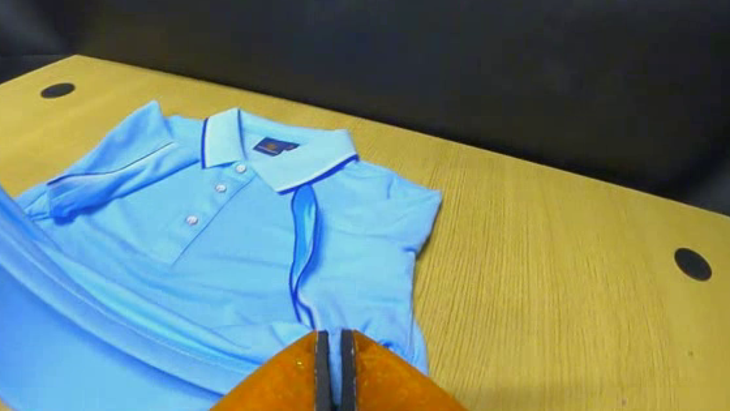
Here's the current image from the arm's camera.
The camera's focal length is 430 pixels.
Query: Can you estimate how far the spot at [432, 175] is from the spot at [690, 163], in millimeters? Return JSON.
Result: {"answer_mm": 385}
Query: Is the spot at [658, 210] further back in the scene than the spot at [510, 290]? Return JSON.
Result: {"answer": true}
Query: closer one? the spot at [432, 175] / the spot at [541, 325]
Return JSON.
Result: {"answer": "spot at [541, 325]"}
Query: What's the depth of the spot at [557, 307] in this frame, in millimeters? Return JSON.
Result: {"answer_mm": 297}
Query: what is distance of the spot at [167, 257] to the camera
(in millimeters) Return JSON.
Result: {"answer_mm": 282}
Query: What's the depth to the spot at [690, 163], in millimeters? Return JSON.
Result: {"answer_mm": 449}
